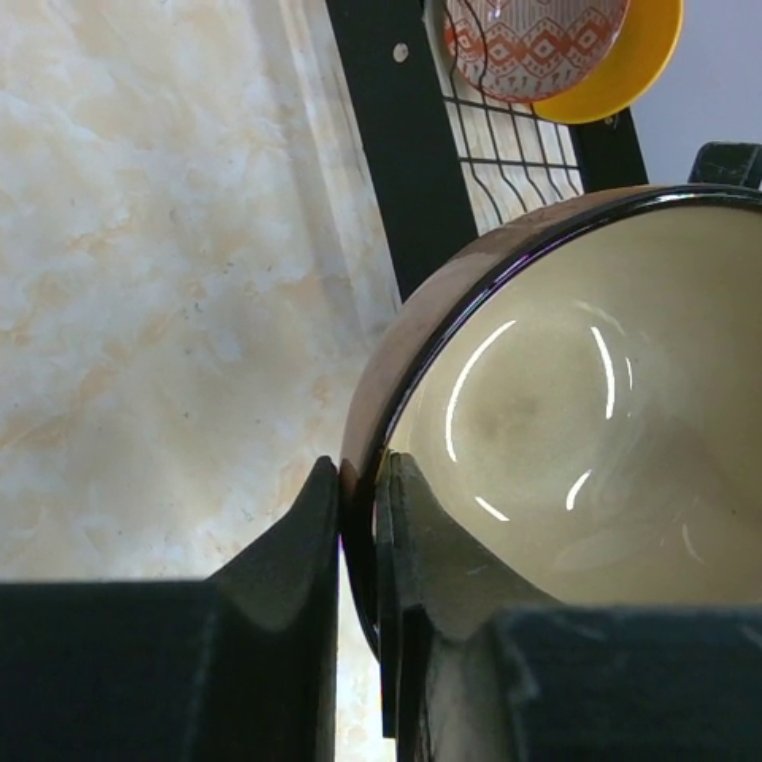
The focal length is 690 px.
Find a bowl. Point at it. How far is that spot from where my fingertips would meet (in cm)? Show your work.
Where the fingertips would meet: at (370, 470), depth ≈ 14.9 cm
Bowl: at (529, 46), depth ≈ 47.0 cm
Forward = object depth - fingertip depth = 47.0 - 14.9 = 32.1 cm
Right of the fingertips ≈ 11.0 cm
Down from the fingertips ≈ -24.9 cm
Total distance = √(forward² + right² + down²) = √(32.1² + 11.0² + (-24.9)²) = 42.1 cm
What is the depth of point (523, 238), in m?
0.127
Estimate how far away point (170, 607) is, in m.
0.037
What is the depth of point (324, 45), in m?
0.373
